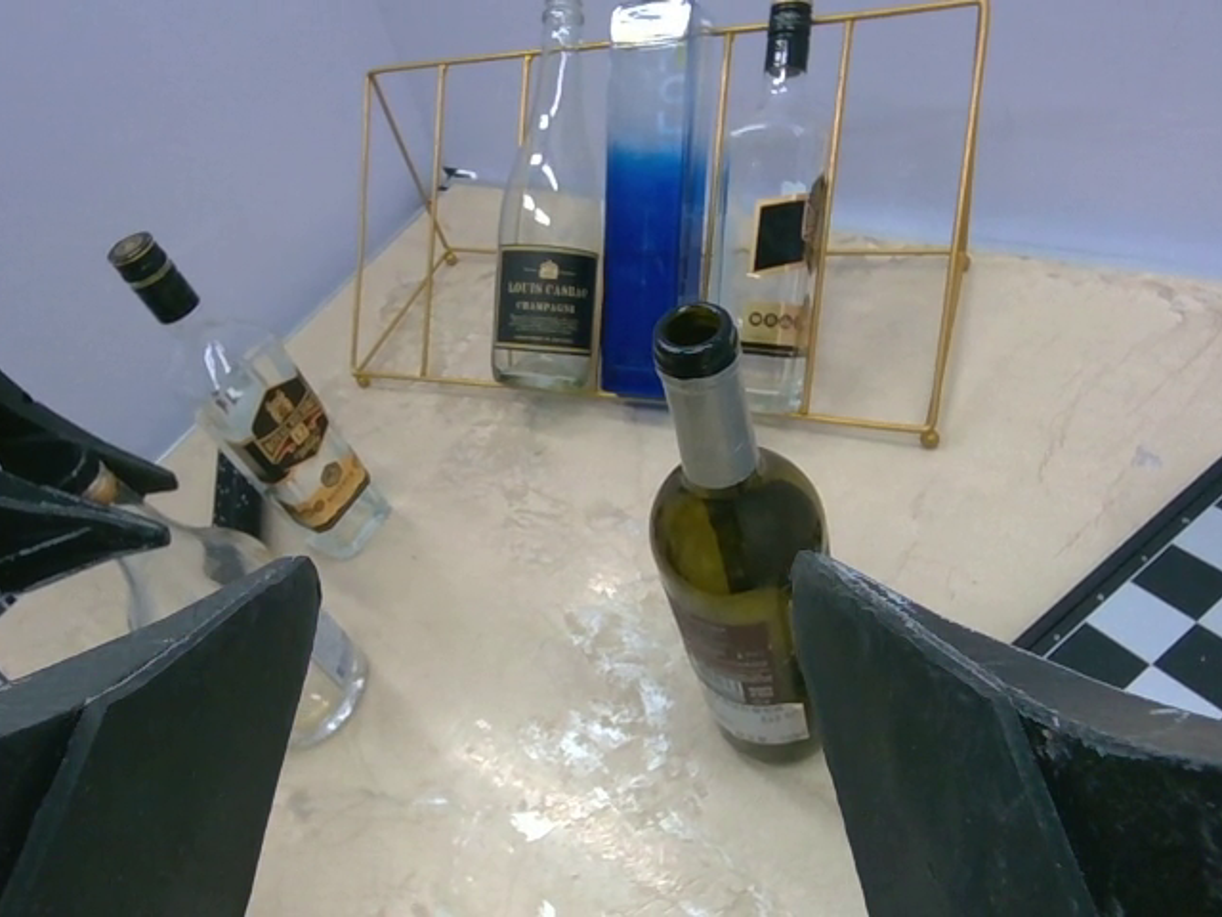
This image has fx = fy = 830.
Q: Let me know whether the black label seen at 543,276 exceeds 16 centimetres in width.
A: no
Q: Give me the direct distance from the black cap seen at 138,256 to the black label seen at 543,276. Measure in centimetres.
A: ~28.0 centimetres
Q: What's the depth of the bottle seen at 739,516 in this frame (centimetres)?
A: ~32.2 centimetres
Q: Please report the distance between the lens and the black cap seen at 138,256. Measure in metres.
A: ~0.477 metres
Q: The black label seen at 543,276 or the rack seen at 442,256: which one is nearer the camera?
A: the black label
